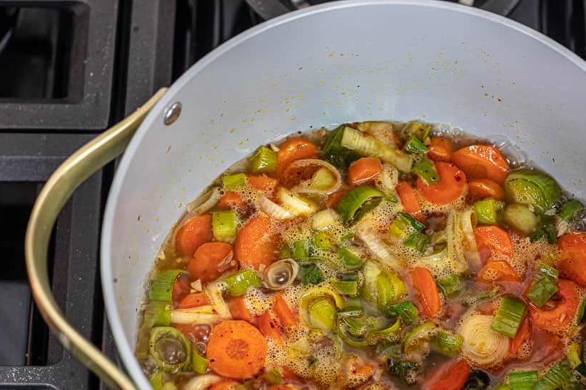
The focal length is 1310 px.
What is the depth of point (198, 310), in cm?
64.8
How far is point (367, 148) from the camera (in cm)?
69.5
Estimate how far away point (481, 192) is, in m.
0.688
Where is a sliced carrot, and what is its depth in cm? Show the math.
Position in the image: (236, 350)
Edge pixels: (210, 337), (264, 363)
Size in pixels = √((264 - 210)² + (363 - 337)²) = 60 px
Physical size ≈ 3.0 cm
Distance = focal length · physical size / size in pixels = 1310 · 3.0 / 60 = 65.5 cm
